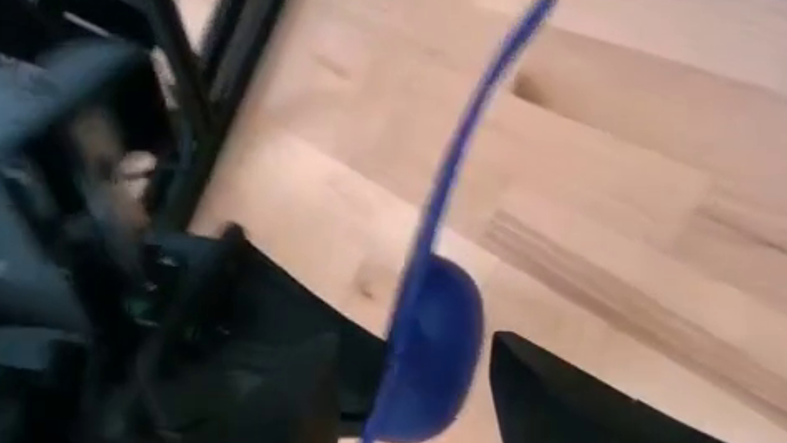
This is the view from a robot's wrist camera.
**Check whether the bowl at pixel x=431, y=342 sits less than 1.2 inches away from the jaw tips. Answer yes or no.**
Yes.

